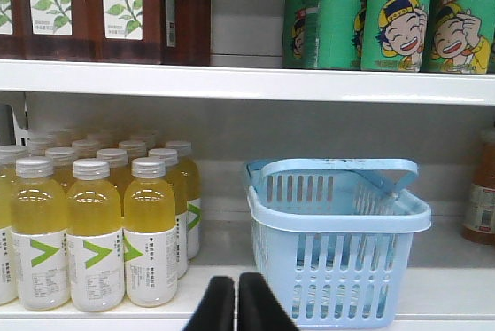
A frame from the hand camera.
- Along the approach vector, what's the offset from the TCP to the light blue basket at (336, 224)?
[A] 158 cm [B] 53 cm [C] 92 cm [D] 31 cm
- [D] 31 cm
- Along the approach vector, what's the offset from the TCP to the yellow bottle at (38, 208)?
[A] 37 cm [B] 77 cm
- [A] 37 cm
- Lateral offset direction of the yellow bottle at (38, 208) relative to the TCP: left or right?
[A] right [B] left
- [B] left
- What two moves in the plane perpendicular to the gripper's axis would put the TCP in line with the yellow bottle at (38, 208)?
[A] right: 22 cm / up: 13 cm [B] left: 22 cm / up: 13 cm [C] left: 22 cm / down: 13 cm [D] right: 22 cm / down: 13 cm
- [C] left: 22 cm / down: 13 cm
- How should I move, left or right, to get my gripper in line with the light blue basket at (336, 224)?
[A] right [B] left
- [A] right
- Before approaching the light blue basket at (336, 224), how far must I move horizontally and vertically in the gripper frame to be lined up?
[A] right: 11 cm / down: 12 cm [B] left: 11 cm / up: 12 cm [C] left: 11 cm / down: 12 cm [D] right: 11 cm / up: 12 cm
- [A] right: 11 cm / down: 12 cm
